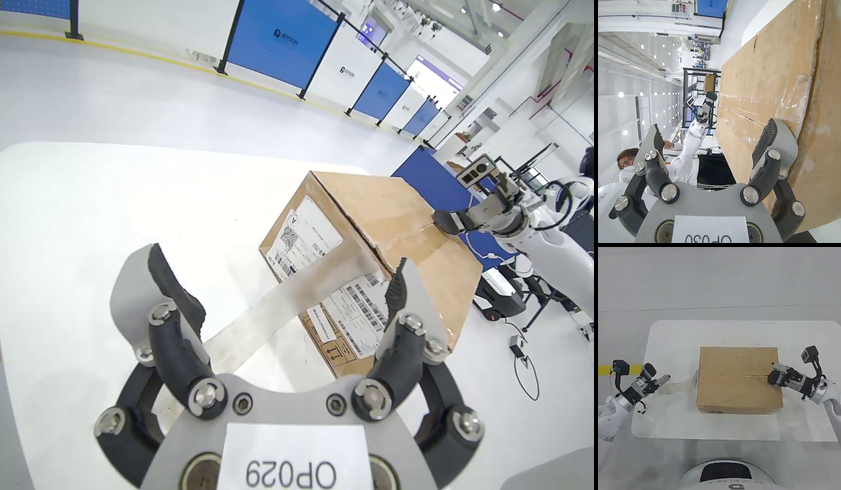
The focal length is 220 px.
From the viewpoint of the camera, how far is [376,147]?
3.87 meters

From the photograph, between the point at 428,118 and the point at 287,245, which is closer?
the point at 287,245

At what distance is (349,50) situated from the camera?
3.06 m

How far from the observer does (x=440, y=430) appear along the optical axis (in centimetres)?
6.2

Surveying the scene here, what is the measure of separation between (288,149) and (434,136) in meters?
6.07

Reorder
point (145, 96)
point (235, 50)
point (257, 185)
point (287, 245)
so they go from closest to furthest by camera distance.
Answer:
1. point (287, 245)
2. point (257, 185)
3. point (145, 96)
4. point (235, 50)

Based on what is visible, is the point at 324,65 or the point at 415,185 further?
the point at 324,65

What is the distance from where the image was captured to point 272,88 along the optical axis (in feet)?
9.83

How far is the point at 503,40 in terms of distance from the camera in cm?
404.3

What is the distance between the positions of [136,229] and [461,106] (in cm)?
768.1

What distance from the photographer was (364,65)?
3407 mm

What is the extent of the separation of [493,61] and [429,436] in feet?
24.57

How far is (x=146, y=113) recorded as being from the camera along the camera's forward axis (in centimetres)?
144.5

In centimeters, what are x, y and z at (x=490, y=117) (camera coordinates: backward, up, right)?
(-581.2, 373.3, 569.0)

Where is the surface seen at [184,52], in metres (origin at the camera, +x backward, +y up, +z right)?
(-2.163, 2.050, -1.072)

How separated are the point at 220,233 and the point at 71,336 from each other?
21.5cm

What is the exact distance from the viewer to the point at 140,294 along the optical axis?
0.266ft

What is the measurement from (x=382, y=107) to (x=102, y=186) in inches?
214.87

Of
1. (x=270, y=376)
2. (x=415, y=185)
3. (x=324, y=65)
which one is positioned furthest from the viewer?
(x=324, y=65)

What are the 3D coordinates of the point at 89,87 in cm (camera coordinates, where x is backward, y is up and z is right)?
(-132.6, 106.7, -130.0)

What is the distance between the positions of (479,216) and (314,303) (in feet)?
1.16

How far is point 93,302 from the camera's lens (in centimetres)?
21.7
